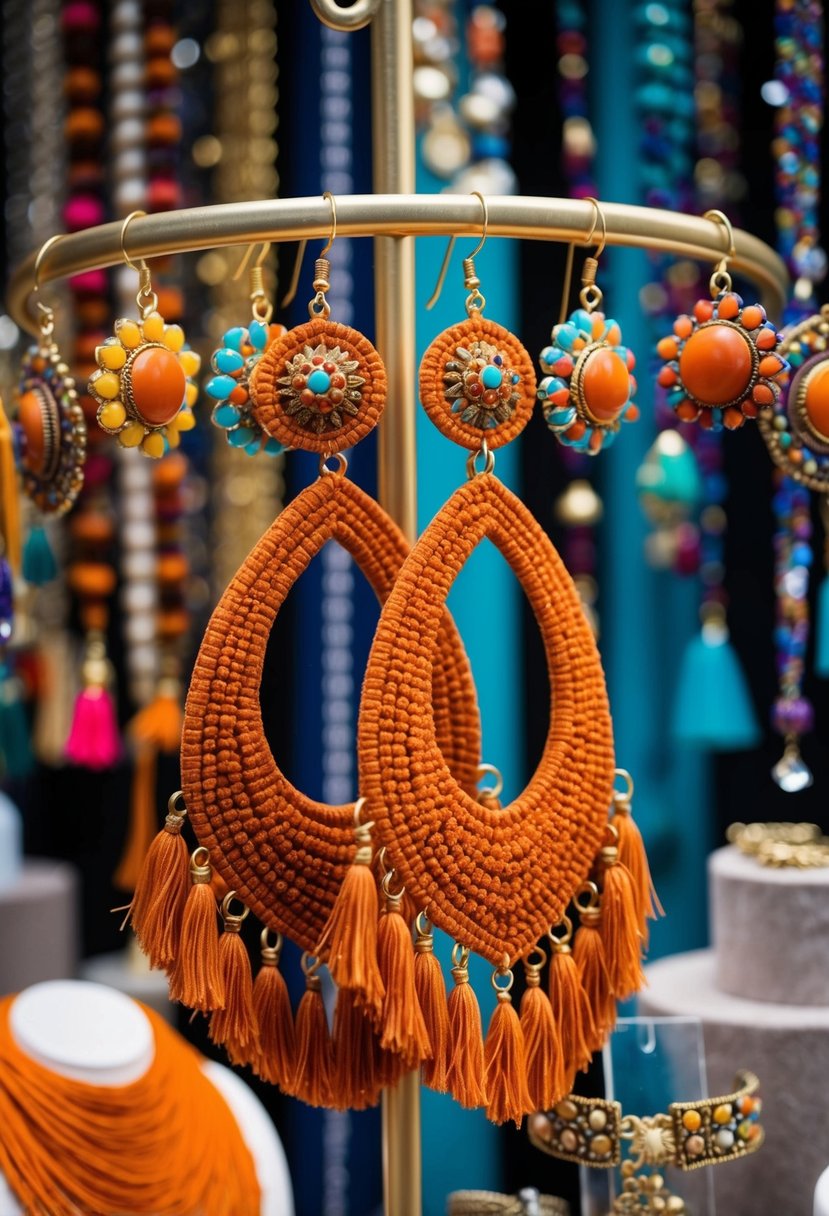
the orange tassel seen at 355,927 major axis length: 3 centimeters
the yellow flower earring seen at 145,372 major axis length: 3 centimeters
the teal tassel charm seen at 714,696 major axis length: 3 centimeters
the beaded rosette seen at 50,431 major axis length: 3 centimeters
